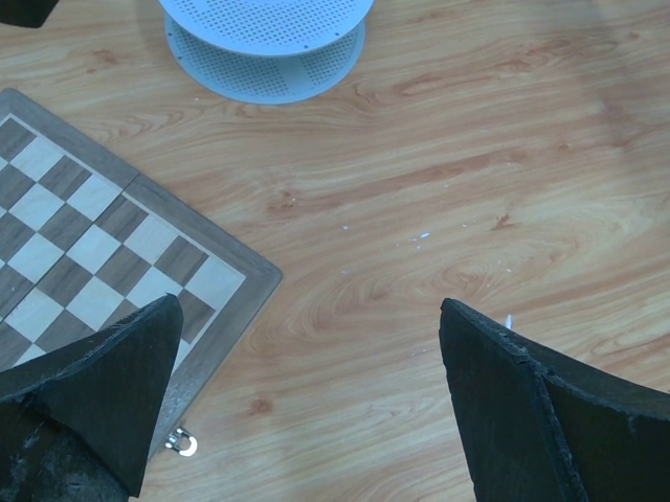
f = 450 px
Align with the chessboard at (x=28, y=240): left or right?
left

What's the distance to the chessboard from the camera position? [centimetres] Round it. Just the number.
34

